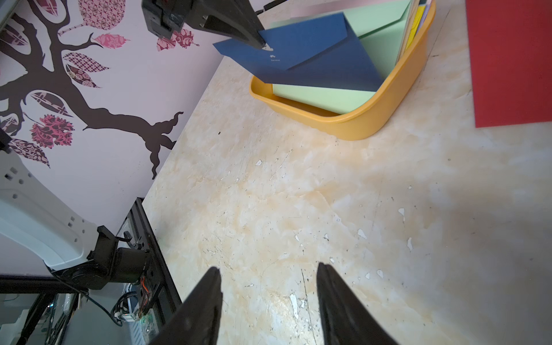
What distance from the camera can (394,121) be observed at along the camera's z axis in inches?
9.03

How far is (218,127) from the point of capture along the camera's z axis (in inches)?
20.07

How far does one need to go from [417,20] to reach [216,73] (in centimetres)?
63.2

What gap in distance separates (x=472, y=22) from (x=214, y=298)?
13.89 inches

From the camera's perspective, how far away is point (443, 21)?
24.0 cm

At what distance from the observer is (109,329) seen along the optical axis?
43.9 cm

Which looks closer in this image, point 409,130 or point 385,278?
point 385,278

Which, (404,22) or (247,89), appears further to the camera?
(247,89)

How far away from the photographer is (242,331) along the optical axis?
244mm

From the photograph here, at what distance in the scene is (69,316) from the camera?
24.58 inches

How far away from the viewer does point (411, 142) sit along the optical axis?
8.22 inches

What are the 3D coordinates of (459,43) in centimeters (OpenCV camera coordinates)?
(21.5, -12.9, 21.8)

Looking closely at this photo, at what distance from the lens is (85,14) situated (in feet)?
1.700

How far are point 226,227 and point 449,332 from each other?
0.937 ft

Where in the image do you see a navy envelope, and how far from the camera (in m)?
(313,60), 0.214 m

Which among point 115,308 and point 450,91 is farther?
point 115,308

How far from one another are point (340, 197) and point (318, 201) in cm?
3.0

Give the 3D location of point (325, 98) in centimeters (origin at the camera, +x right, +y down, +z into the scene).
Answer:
(7.9, -8.9, 27.3)
